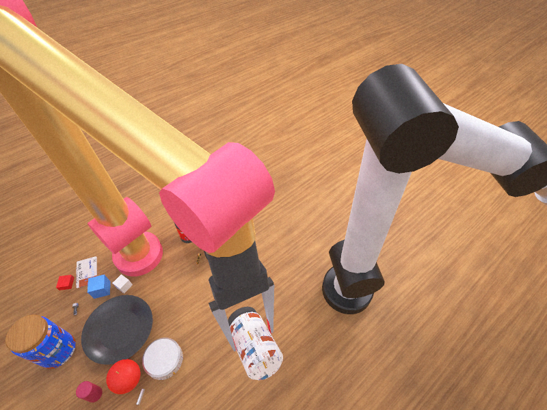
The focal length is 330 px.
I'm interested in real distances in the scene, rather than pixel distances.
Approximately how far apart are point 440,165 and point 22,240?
1.374m

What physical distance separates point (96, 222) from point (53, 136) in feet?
0.804

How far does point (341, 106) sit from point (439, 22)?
3.427 feet

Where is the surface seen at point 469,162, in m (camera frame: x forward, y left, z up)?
(0.527, -0.311, 0.067)

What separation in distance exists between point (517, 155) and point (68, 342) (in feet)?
3.260

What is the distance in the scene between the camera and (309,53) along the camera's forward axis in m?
1.683

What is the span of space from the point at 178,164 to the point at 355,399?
0.644 m

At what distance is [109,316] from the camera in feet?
2.750

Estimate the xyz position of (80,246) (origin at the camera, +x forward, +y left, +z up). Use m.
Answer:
(0.974, 0.567, -0.122)

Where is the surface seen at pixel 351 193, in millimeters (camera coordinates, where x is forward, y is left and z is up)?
(1097, -257, 40)

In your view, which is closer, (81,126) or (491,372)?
(81,126)

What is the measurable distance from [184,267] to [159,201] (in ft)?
0.875

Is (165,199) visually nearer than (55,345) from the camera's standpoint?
Yes

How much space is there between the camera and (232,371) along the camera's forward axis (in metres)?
0.761

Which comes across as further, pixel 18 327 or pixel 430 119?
pixel 18 327

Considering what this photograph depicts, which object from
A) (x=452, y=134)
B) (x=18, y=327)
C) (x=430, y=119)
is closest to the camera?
(x=430, y=119)

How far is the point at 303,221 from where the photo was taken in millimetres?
1025

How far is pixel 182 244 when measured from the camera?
3.204 ft

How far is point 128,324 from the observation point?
82.6 cm

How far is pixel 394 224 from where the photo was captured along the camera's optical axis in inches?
40.00

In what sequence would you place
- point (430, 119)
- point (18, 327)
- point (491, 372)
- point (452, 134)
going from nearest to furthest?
1. point (430, 119)
2. point (452, 134)
3. point (18, 327)
4. point (491, 372)

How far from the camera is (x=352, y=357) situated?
0.778 meters

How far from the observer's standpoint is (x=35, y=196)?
1.097 metres
